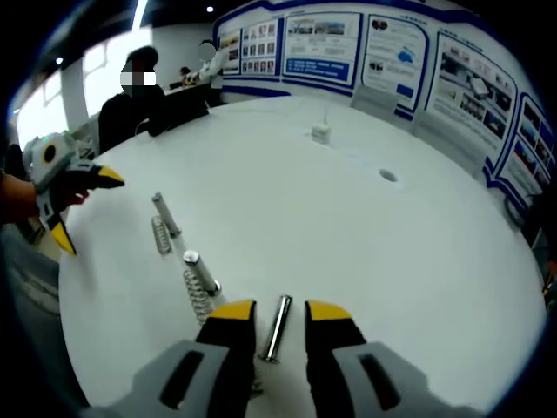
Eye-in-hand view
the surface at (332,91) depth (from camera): 1808 millimetres
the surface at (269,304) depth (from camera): 144 millimetres
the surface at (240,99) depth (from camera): 3092 millimetres
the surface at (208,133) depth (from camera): 406 millimetres
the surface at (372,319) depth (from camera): 133 millimetres
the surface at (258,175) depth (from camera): 276 millimetres
